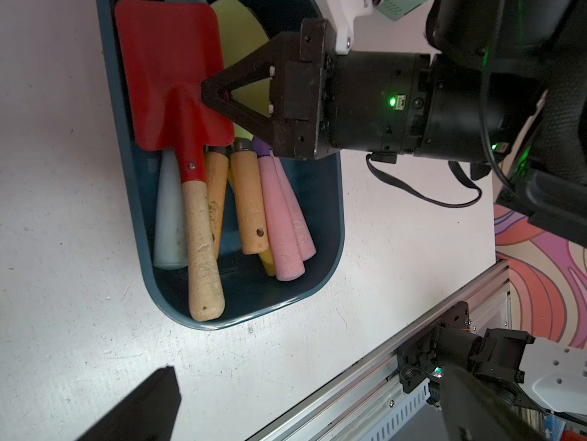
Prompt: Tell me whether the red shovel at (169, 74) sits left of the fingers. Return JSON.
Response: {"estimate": true}

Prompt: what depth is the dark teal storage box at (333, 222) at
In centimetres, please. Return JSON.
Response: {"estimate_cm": 26.4}

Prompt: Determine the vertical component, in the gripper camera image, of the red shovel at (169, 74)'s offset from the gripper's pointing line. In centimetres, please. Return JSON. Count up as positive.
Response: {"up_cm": 8.8}

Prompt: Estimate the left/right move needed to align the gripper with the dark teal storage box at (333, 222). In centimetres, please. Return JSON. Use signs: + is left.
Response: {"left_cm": -2.5}

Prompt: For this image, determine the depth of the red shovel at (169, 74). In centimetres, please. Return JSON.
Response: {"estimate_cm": 19.7}

